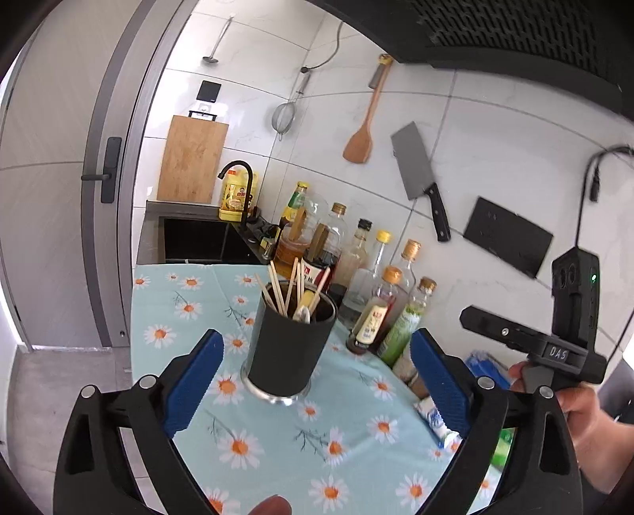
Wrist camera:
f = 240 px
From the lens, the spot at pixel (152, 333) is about 357 millimetres away.
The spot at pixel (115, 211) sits 772 millimetres from the camera.
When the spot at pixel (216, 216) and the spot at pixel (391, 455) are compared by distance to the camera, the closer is the spot at pixel (391, 455).
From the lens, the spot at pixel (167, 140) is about 749 millimetres away.
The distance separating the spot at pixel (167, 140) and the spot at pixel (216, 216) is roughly 422 millimetres.
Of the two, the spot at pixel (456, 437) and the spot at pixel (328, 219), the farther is the spot at pixel (328, 219).
